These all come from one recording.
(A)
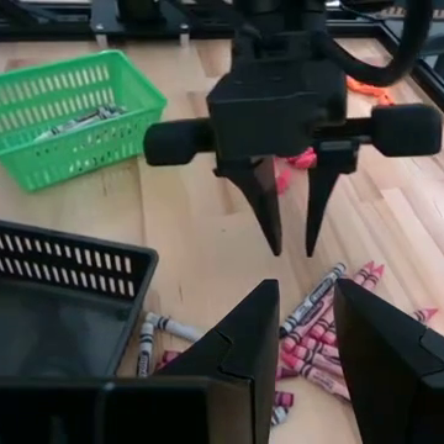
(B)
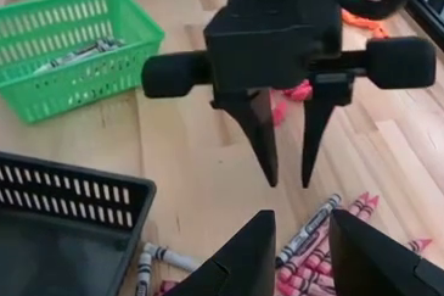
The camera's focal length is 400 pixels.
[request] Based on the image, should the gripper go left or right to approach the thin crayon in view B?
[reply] right
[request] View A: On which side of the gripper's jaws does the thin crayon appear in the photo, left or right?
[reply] right
